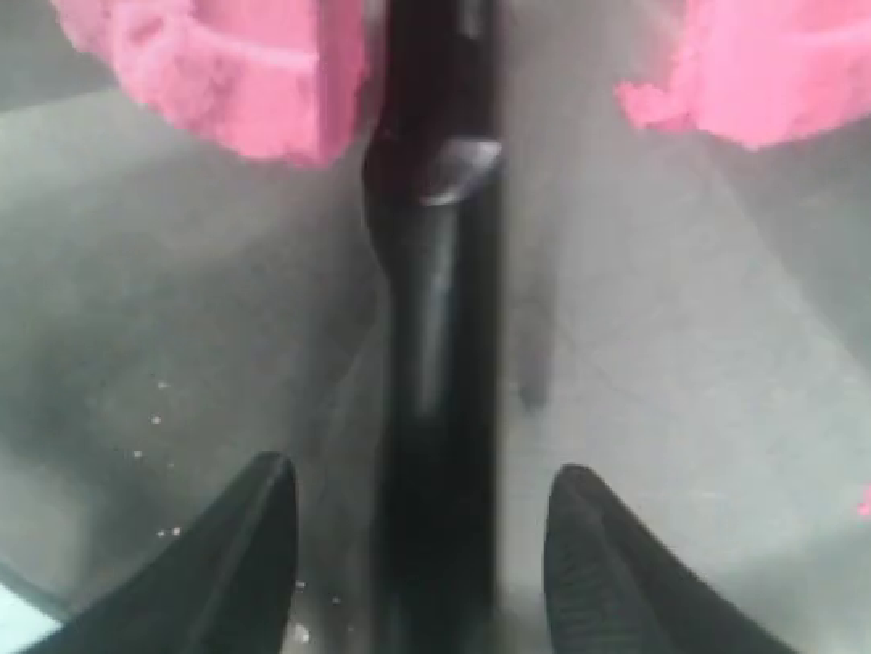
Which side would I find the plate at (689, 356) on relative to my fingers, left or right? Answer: right
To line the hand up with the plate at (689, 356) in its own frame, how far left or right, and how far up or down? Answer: right: 42 millimetres; up: 26 millimetres
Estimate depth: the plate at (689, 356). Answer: 127 millimetres
